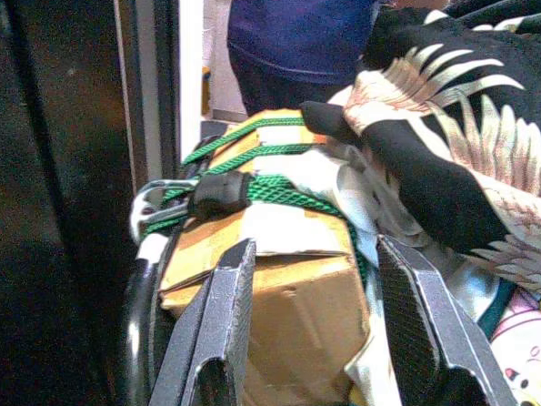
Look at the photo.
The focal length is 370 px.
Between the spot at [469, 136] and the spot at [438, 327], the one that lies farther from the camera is the spot at [469, 136].
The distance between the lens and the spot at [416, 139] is 174 millimeters.
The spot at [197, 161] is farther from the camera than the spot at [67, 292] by 99 millimeters.
